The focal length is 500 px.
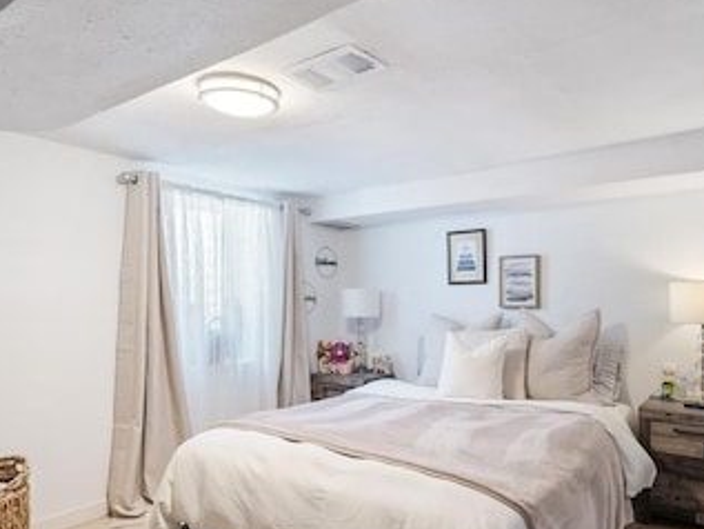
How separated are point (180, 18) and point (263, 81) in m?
0.77

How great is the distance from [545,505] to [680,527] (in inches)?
67.4

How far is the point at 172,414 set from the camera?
11.5ft

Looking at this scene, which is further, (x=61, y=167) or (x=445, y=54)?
(x=61, y=167)

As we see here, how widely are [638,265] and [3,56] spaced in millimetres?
3336

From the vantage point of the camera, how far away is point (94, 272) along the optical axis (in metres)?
3.35

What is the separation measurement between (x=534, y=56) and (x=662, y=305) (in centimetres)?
210

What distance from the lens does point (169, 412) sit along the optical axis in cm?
349

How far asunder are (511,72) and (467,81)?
186mm

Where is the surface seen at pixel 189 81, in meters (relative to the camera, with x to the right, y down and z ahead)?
(-0.64, -0.76, 2.21)

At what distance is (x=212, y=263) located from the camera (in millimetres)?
3906

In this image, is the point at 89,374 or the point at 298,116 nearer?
the point at 298,116

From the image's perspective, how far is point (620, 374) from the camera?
309 cm

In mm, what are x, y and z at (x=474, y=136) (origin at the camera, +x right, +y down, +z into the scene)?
(695, -695, 2683)

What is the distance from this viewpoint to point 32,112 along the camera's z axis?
2.05 metres

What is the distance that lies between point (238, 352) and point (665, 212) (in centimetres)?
325

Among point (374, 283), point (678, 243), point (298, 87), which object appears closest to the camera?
point (298, 87)

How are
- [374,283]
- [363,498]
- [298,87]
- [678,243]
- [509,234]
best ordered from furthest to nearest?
1. [374,283]
2. [509,234]
3. [678,243]
4. [298,87]
5. [363,498]

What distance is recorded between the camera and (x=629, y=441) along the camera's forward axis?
2.42m

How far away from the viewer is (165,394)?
3.49m

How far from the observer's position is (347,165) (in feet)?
11.1

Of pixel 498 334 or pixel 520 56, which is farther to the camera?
pixel 498 334

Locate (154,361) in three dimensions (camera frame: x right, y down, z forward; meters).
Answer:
(-1.22, 0.63, 3.39)
